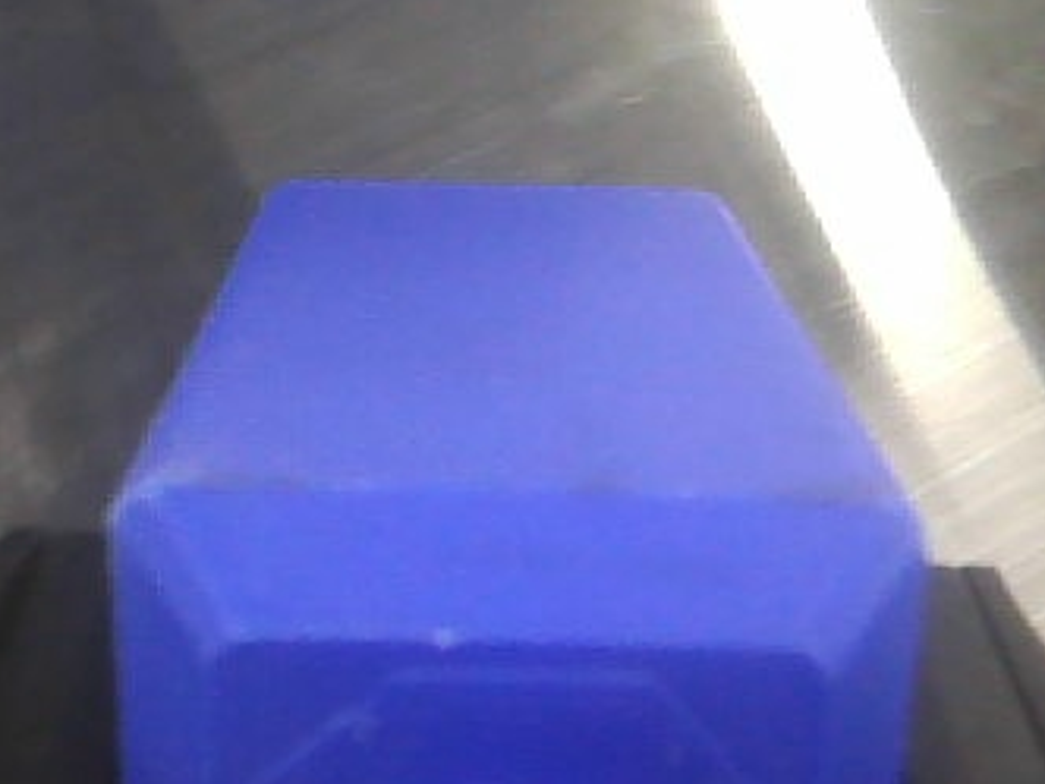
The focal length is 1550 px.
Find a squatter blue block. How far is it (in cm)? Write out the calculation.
Location: (524, 568)
Endpoints: (121, 659), (911, 659)
Size in pixels = 911 - 121 = 790 px
Real size ≈ 4.2 cm
Distance from the camera = focal length × real size / size in pixels = 1550 × 4.2 / 790 = 8.2 cm
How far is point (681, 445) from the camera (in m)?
0.088
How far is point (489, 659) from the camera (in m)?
0.077
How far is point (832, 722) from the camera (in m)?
0.078
